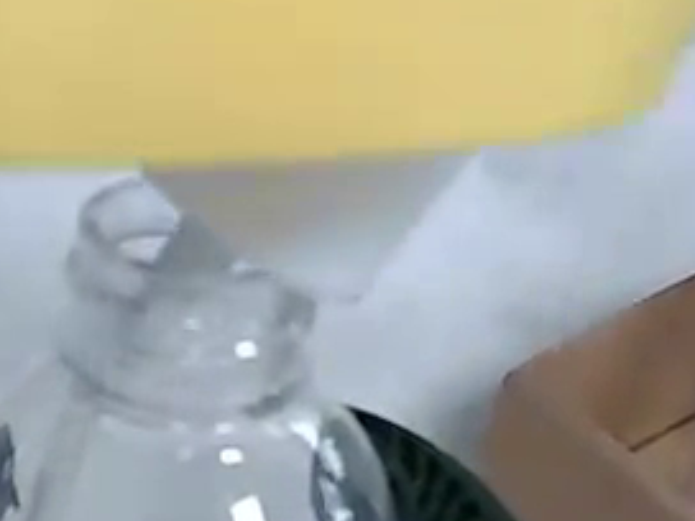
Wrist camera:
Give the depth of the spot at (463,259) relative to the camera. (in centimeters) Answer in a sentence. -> Measured from the camera, the spot at (463,259) is 41 centimeters away.
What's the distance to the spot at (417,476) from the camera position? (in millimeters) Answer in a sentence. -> The spot at (417,476) lies at roughly 115 millimeters from the camera.
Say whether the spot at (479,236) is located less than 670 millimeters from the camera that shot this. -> Yes.
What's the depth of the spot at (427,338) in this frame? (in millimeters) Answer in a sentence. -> Looking through the camera, the spot at (427,338) is about 378 millimeters away.
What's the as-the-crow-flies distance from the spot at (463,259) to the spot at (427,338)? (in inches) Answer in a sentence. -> A straight line from the spot at (463,259) to the spot at (427,338) would be 2 inches long.
